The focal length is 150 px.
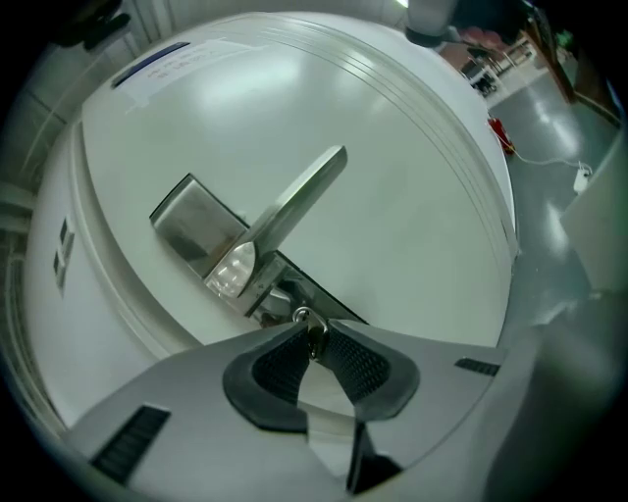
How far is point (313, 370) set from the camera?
0.445 feet

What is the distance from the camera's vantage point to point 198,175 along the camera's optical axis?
13.1cm

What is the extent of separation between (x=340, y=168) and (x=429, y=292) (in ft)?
0.777

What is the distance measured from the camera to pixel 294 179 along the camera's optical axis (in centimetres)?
16.1

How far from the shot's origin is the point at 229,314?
4.85 inches

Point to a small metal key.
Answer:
[312,332]

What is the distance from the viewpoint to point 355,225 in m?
0.176

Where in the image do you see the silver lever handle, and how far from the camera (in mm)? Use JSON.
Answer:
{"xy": [294, 206], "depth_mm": 89}

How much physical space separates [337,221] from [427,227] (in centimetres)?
17.4

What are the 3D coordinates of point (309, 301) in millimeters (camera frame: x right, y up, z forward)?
(-5, -51, 139)

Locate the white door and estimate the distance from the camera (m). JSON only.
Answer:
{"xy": [412, 195], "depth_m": 0.217}

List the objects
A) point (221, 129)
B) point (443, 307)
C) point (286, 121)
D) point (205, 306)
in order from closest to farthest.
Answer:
1. point (205, 306)
2. point (221, 129)
3. point (286, 121)
4. point (443, 307)

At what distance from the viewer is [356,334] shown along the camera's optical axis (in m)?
0.079

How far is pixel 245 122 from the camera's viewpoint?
153 millimetres

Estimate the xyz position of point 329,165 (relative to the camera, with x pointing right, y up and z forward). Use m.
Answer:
(0.010, 0.061, 0.099)

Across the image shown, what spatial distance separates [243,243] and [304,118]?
0.218 m

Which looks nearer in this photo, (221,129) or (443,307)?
(221,129)

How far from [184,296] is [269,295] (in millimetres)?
87

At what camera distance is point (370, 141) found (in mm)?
208

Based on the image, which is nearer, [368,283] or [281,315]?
[281,315]
